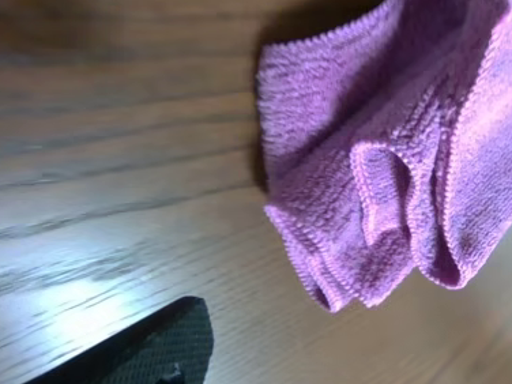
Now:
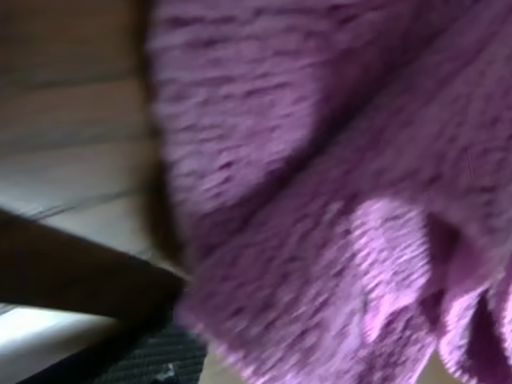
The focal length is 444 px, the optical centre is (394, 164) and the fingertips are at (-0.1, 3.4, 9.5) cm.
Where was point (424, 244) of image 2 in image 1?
[392, 179]
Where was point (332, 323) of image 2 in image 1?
[341, 209]
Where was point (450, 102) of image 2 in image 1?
[397, 98]
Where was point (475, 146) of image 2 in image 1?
[405, 117]
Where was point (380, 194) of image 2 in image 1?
[360, 141]
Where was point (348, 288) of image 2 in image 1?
[349, 194]
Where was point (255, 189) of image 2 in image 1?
[304, 145]
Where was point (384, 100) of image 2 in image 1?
[373, 100]
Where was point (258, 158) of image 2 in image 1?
[305, 128]
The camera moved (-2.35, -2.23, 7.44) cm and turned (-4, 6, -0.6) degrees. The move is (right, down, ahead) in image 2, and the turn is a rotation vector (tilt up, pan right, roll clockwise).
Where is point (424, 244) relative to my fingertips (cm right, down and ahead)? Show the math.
In image 1: (392, 179)
Lens distortion: small
Without the rotation = (392, 179) rotated by (4, -6, 0.6) degrees = (345, 148)
Shift in y = 148 - 244 = -96 px
Pixels from centre = 148 - 164 = -16 px
Depth = (focal length * move down - pixels from centre * move ahead) / shift = (444 * (-2.23) - (-16) * 7.44) / (-96) = (-990.12 - (-119.04)) / (-96) = -871.08 / (-96) = 9.1 cm
Right of the camera = (x - centre x) * depth / focal length = (424 - 394) * 9.1 / 444 = 0.6 cm
Down from the camera = (y - centre y) * depth / focal length = (244 - 164) * 9.1 / 444 = 1.6 cm
Offset = (right, down, depth) - fingertips = (0.6, 1.6, 9.1) - (-0.1, 3.4, 9.5) = (0.7, -1.8, -0.4) cm
If I closed now, would that point be between the fingertips? maybe
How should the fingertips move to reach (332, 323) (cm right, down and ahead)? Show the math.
In image 1: (341, 209)
Lens distortion: small
Without the rotation = (341, 209) rotated by (4, -6, 0.6) degrees = (293, 178)
Shift in y = 178 - 323 = -145 px
Pixels from centre = 178 - 164 = 14 px
Depth = (focal length * move down - pixels from centre * move ahead) / shift = (444 * (-2.23) - 14 * 7.44) / (-145) = (-990.12 - 104.16) / (-145) = -1094.28 / (-145) = 7.5 cm
Right of the camera = (x - centre x) * depth / focal length = (332 - 394) * 7.5 / 444 = -1.0 cm
Down from the camera = (y - centre y) * depth / focal length = (323 - 164) * 7.5 / 444 = 2.7 cm
Offset = (right, down, depth) - fingertips = (-1.0, 2.7, 7.5) - (-0.1, 3.4, 9.5) = (-0.9, -0.7, -2.0) cm
If I closed now, would that point be between the fingertips? maybe
